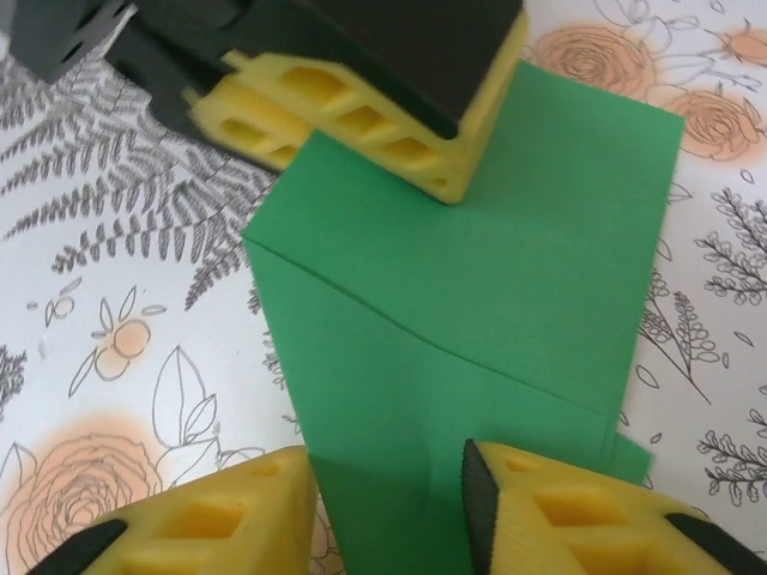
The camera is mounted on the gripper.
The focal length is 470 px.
1. How far should I advance the hand so its fingertips are level with the green paper sheet @ (433, 326) in centimeters?
2.9 centimetres.
2. For alignment with the green paper sheet @ (433, 326), how should the TCP move sideways and vertically in the tool frame in centimeters?
1.0 centimetres to the right, 1.5 centimetres up.
